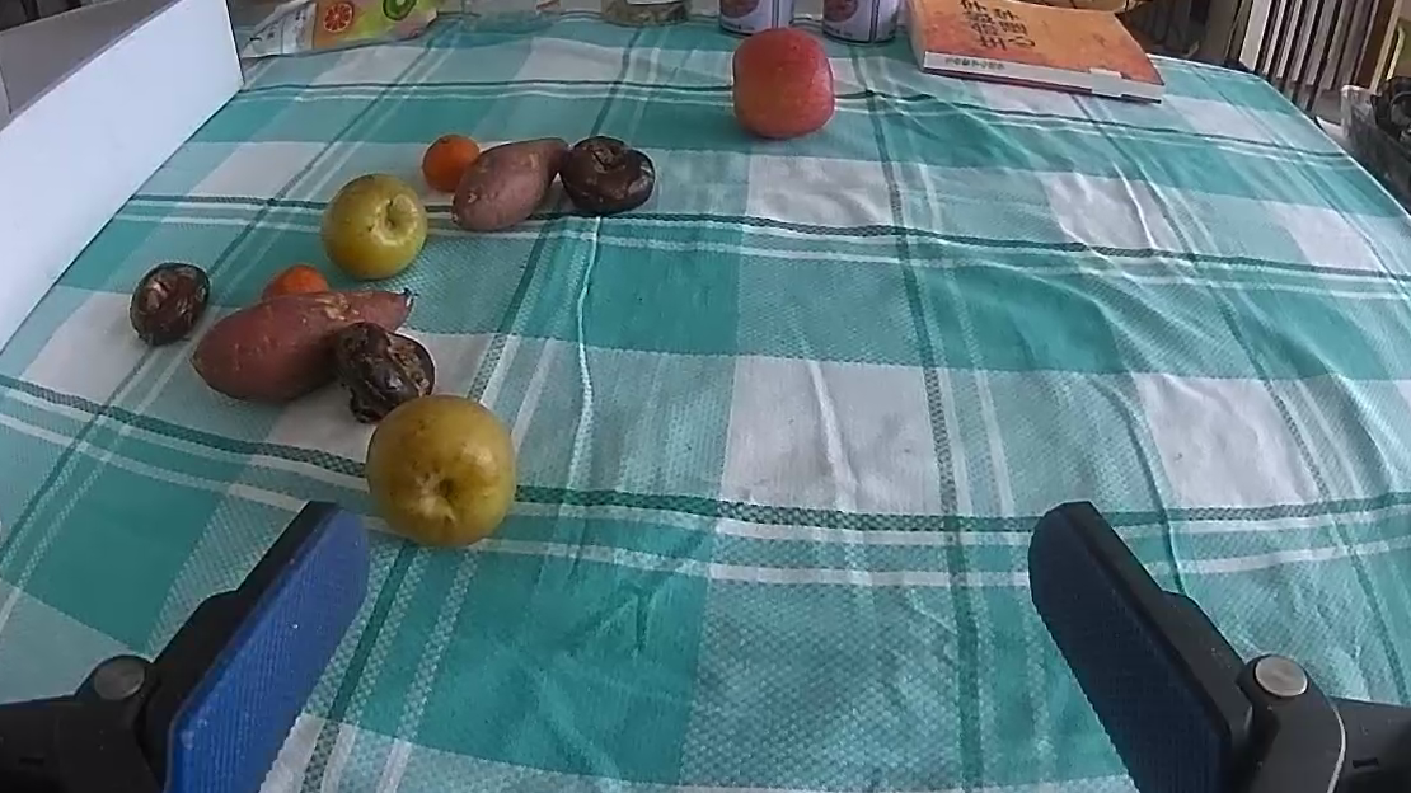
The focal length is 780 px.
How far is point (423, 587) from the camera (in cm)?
22.2
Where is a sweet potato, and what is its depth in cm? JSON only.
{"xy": [270, 351], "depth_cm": 26.8}
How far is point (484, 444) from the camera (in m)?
0.225
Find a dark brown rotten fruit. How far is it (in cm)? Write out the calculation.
Pixel: (608, 179)
Edge pixels: (559, 175), (654, 175)
Apparent span = 654 - 559 = 95 px
Real span: about 4.8 cm
Distance = focal length * real span / apparent span = 780 * 4.8 / 95 = 39.4 cm
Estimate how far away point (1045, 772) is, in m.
0.169
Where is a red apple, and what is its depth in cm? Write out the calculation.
Pixel: (778, 70)
Edge pixels: (784, 27), (784, 137)
Apparent span = 137 - 27 = 110 px
Real span: about 6.5 cm
Distance = focal length * real span / apparent span = 780 * 6.5 / 110 = 46.1 cm
